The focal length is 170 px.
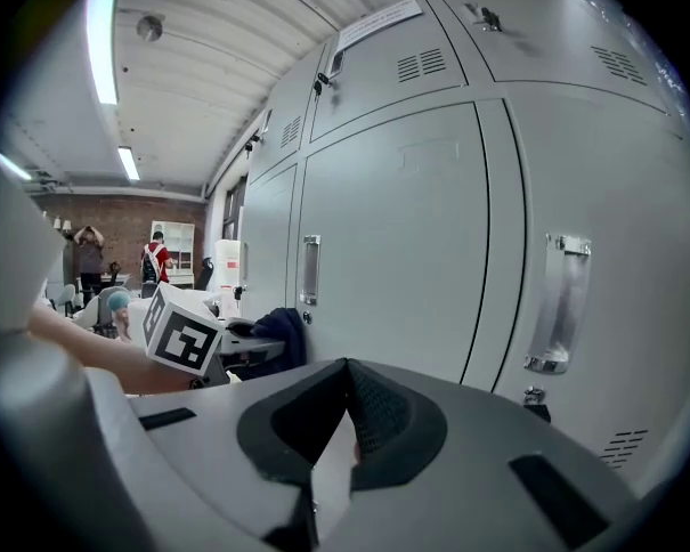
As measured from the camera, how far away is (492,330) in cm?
11.7

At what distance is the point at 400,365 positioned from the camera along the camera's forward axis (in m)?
0.175

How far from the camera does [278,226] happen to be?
0.331 metres

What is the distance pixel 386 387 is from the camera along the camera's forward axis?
72 mm

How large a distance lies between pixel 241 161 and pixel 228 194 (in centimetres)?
146.9

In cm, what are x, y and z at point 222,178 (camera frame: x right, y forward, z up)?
(-227.9, 259.0, 181.5)

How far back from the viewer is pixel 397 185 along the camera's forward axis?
0.567 ft

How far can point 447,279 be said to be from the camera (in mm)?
144

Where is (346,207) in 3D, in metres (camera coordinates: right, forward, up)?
(0.001, 0.220, 0.092)

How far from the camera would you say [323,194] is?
24.7 centimetres

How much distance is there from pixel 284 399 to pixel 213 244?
4.173 metres

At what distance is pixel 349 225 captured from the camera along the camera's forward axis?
0.217 meters

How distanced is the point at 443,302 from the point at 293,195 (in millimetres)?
297

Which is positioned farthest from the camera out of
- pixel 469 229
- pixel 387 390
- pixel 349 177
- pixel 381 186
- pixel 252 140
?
pixel 252 140

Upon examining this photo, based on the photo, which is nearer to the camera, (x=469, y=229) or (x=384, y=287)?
(x=469, y=229)

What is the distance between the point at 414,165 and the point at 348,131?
13.2 centimetres

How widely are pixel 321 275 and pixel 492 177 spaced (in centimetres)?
23.5

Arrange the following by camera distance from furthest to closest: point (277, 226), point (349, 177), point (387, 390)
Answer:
point (277, 226)
point (349, 177)
point (387, 390)

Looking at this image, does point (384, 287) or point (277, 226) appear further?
point (277, 226)

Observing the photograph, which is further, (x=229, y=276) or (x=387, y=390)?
(x=229, y=276)

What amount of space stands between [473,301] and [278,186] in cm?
39.4

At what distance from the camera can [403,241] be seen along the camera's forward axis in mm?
172

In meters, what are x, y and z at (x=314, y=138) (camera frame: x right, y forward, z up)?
(-0.058, 0.264, 0.250)
